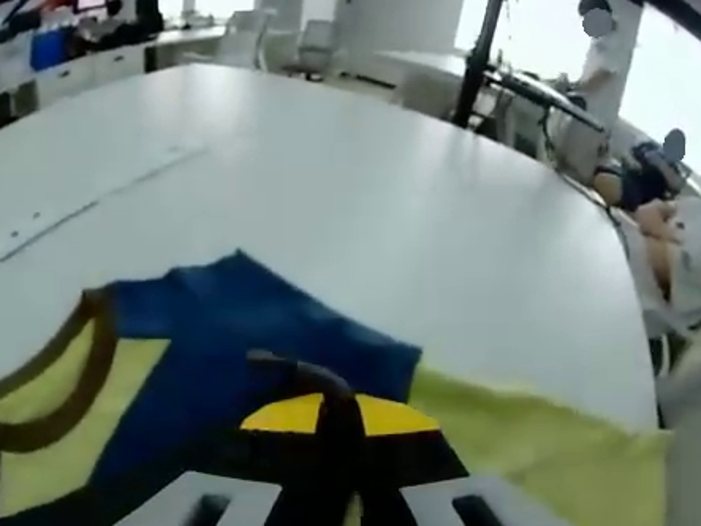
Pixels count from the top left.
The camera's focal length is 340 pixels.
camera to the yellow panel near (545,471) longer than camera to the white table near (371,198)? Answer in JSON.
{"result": false}

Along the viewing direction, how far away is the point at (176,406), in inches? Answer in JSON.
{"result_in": 5.8}

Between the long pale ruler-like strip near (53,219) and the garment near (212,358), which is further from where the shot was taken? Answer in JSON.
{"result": "long pale ruler-like strip"}

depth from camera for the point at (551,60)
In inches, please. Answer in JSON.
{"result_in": 118.8}

